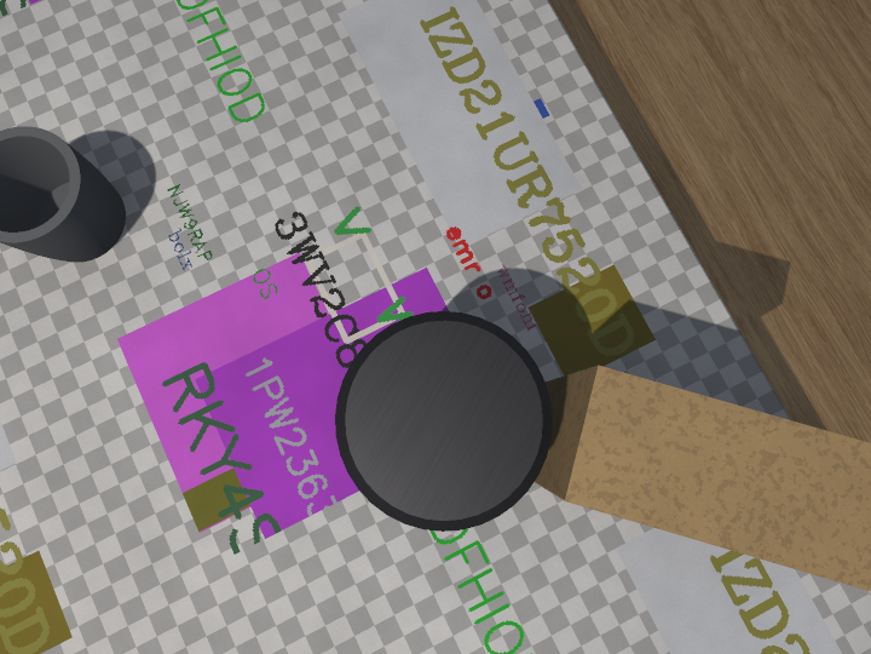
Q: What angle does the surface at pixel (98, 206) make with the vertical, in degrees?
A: 3 degrees.
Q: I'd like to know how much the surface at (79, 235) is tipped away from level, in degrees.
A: 87 degrees.
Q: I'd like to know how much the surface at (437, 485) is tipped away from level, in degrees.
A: 0 degrees.
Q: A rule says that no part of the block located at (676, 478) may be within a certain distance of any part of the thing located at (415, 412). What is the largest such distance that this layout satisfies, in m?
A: 0.007 m.
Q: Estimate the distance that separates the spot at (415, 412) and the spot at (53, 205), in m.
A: 0.249 m.
